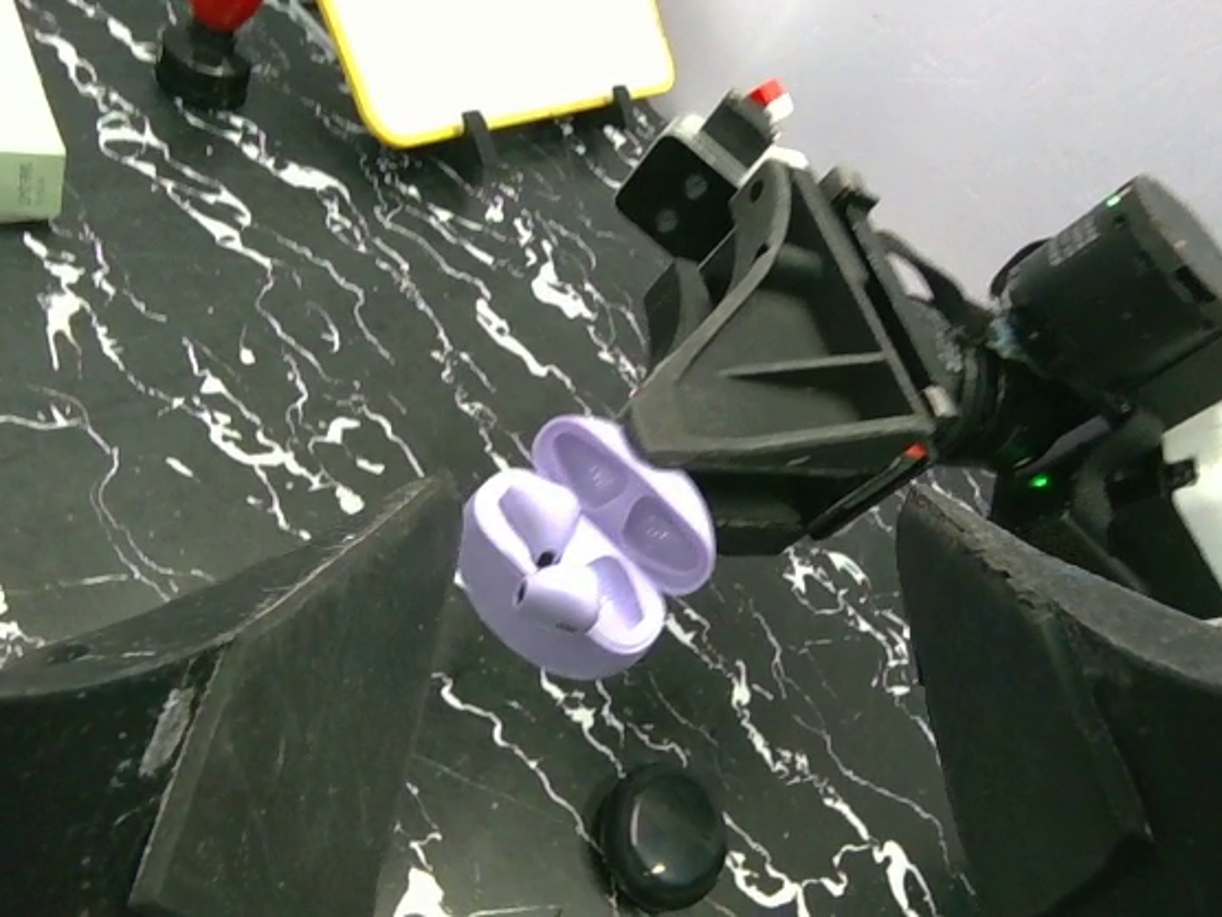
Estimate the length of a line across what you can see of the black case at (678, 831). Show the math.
Real size ≈ 4.7 cm
Endpoints: (600, 857), (721, 817)
Size in the image = √((721 - 600)² + (857 - 817)²) = 127 px
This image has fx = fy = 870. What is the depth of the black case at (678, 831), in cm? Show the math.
Depth = focal length × real size / size in the image = 870 × 4.7 / 127 = 32.2 cm
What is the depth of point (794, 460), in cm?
20.7
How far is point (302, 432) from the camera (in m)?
0.345
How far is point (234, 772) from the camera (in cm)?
7.7
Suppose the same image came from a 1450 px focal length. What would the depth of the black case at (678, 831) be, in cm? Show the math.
Depth = focal length × real size / size in the image = 1450 × 4.7 / 127 = 53.7 cm
